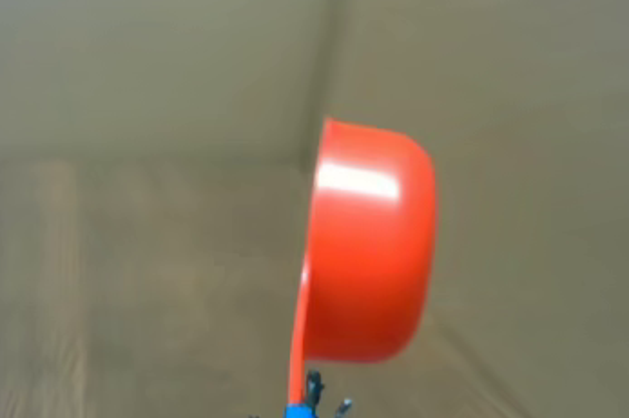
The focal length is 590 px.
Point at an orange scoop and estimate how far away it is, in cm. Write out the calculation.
Position in the image: (374, 194)
Endpoints: (304, 260), (427, 277)
Apparent span = √((427 - 304)² + (277 - 260)²) = 124 px
Physical span ≈ 2.8 cm
Distance = focal length × physical span / apparent span = 590 × 2.8 / 124 = 13.3 cm
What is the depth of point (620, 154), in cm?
44.3
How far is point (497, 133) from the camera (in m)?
0.571
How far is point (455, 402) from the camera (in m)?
0.551
